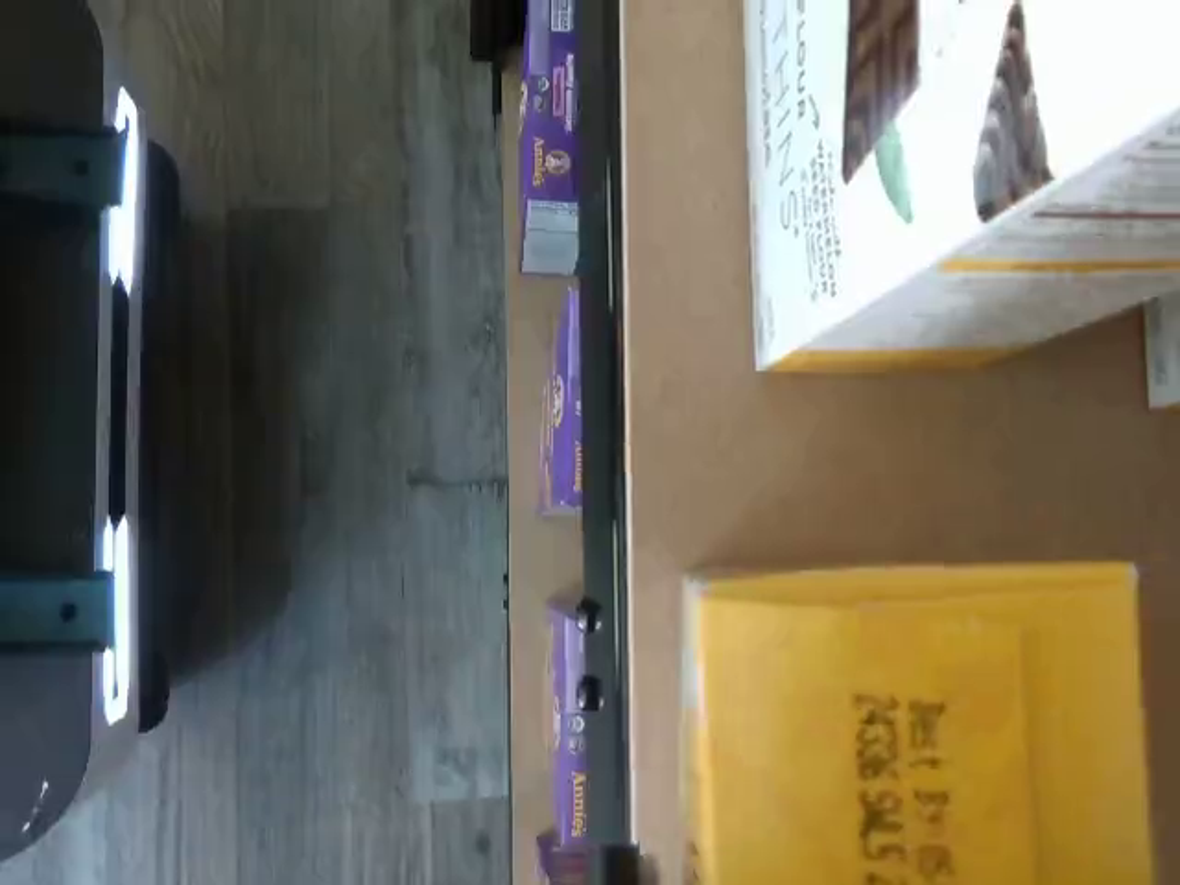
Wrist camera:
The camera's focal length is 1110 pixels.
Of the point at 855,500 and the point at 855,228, the point at 855,500 is lower.
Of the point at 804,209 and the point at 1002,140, the point at 804,209 is lower.
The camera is 24.7 cm above the shelf.
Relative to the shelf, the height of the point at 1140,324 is 0.0 cm.
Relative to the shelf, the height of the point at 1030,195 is 12.6 cm.
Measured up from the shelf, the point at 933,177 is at 10.2 cm.
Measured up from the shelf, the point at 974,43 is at 11.8 cm.
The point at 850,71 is 7.5 cm above the shelf.
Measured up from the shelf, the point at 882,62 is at 8.9 cm.
